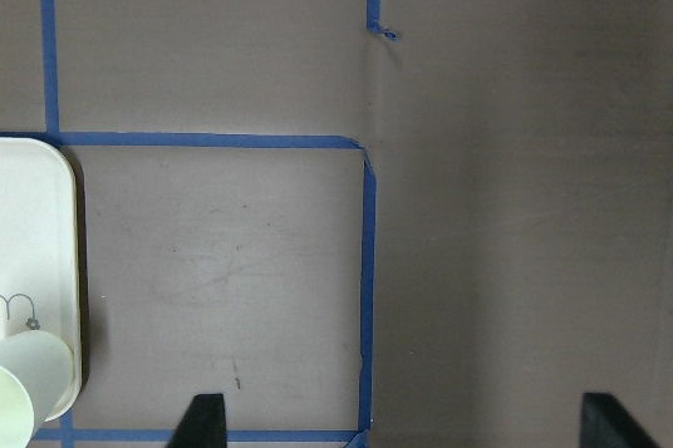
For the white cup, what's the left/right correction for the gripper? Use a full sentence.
The side offset from the fingertips to the white cup works out to 242 mm to the left.

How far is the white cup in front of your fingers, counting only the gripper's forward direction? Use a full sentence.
Ignoring sideways offset, the white cup is ahead of the fingertips along the approach axis by 209 mm.

